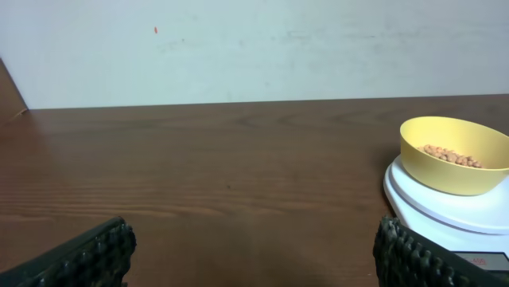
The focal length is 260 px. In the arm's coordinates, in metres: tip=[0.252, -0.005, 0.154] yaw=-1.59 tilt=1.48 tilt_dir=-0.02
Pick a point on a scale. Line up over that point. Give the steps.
Scale: pixel (462, 222)
Going straight down, the gripper lands: below the image
Offset right in the image ≈ 0.205 m
Offset up in the image ≈ 0.116 m
Image right, in the arm's axes = (cos(yaw), sin(yaw)) = (cos(-1.59), sin(-1.59)) = (-0.019, -1.000)
Image up, in the arm's axes = (-sin(yaw), cos(yaw)) = (1.000, -0.019)
Move = offset right * image right + offset up * image up = 0.205 * (-0.019, -1.000) + 0.116 * (1.000, -0.019) = (0.112, -0.207) m
Target = tip + move = (0.252, -0.005) + (0.112, -0.207) = (0.364, -0.212) m
Distance to move = sqrt(0.112^2 + (-0.207)^2) = 0.235 m
Lined up to begin with (within 0.02 m)? 0.235 >= 0.02, so no
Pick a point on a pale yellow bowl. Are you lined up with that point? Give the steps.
Pale yellow bowl: pixel (453, 134)
Going straight down, the gripper lands: below the image
Offset right in the image ≈ 0.256 m
Offset up in the image ≈ 0.228 m
Image right, in the arm's axes = (cos(yaw), sin(yaw)) = (cos(-1.59), sin(-1.59)) = (-0.019, -1.000)
Image up, in the arm's axes = (-sin(yaw), cos(yaw)) = (1.000, -0.019)
Move = offset right * image right + offset up * image up = 0.256 * (-0.019, -1.000) + 0.228 * (1.000, -0.019) = (0.223, -0.260) m
Target = tip + move = (0.252, -0.005) + (0.223, -0.260) = (0.475, -0.265) m
Distance to move = sqrt(0.223^2 + (-0.260)^2) = 0.343 m
Lined up (within 0.02 m)? 0.343 >= 0.02, so no
